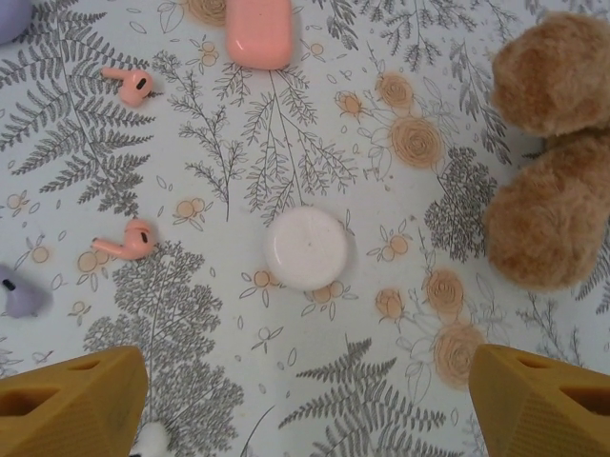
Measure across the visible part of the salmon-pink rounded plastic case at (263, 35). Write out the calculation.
True size ~ 4.3 cm
Edge pixels: (226, 35), (292, 35)
Apparent size = 292 - 226 = 66 px
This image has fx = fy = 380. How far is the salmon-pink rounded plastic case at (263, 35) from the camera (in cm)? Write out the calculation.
Depth = focal length * true size / apparent size = 380 * 4.3 / 66 = 24.8 cm
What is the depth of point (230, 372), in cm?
20.8
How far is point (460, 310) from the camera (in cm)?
24.4
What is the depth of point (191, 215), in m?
0.224
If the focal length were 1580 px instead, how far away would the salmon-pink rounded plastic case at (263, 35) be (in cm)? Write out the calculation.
Depth = focal length * true size / apparent size = 1580 * 4.3 / 66 = 102.9 cm
